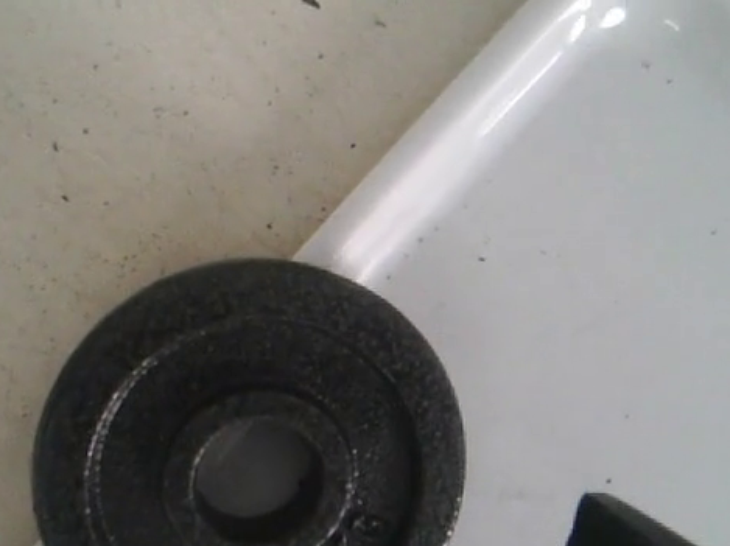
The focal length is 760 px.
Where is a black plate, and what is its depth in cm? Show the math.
Location: (249, 469)
Opposite edges: (35, 468), (463, 468)
Size in pixels = 463 - 35 = 428 px
Actual size: about 8.8 cm
Depth = focal length * actual size / size in pixels = 760 * 8.8 / 428 = 15.6 cm
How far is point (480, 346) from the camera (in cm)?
18.2
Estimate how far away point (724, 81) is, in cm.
17.8
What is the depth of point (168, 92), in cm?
17.7
